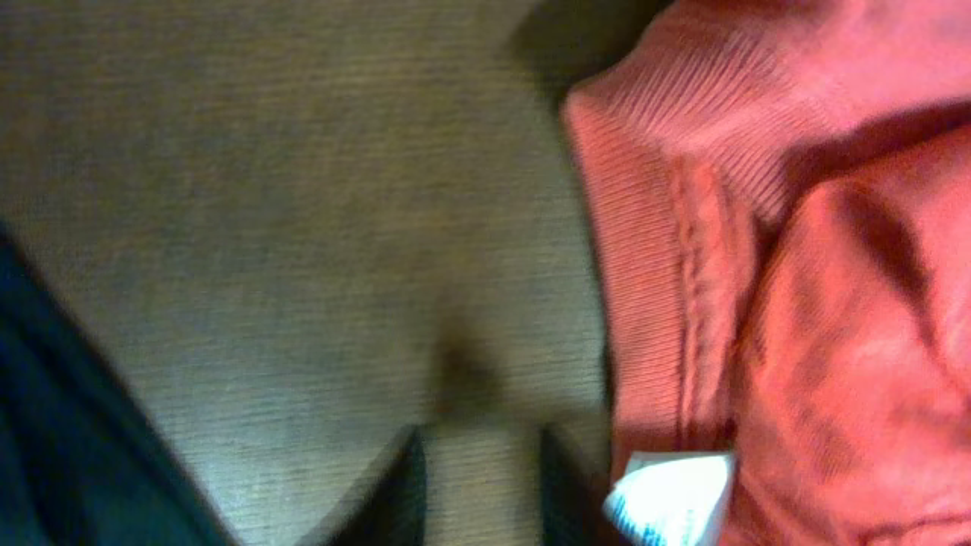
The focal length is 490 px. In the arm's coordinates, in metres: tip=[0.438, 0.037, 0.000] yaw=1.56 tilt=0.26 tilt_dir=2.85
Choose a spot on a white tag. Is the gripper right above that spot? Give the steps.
White tag: at (665, 501)
Where the gripper would land: (479, 428)
Gap right in the picture ≈ 0.037 m
Gap up in the picture ≈ -0.013 m
Picture right, in the arm's axes = (cos(yaw), sin(yaw)) = (cos(1.56), sin(1.56)) = (0.011, 1.000)
Picture up, in the arm's axes = (-sin(yaw), cos(yaw)) = (-1.000, 0.011)
Move = gap right × picture right + gap up × picture up = 0.037 × (0.011, 1.000) + (-0.013) × (-1.000, 0.011) = (0.013, 0.037) m
Target = tip + move = (0.438, 0.037) + (0.013, 0.037) = (0.451, 0.074) m
Length of the move = √(0.013² + 0.037²) = 0.039 m
Lined up (within 0.02 m)? 0.039 ≥ 0.02, so no
